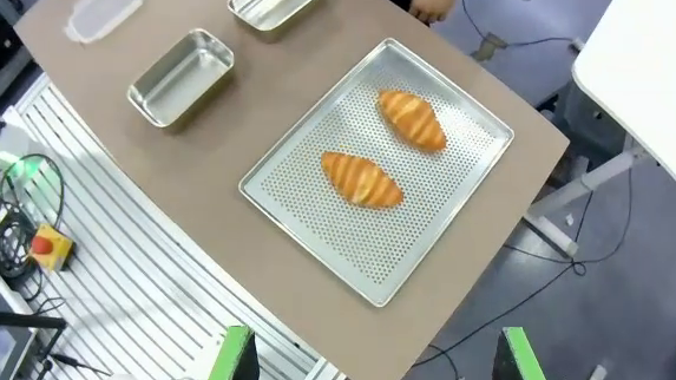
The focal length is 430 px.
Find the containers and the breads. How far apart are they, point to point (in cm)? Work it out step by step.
Containers: pixel (181, 76), depth ≈ 71.1 cm
Breads: pixel (362, 179), depth ≈ 66.2 cm
Gap in the image plane ≈ 40.0 cm
Depth gap = 71.1 - 66.2 = 4.9 cm
Total distance = √(gap in the image plane² + depth gap²) = √(40.0² + 4.9²) = 40.3 cm
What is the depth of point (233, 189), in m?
0.681
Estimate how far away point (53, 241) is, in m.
0.682
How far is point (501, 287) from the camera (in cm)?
162.3
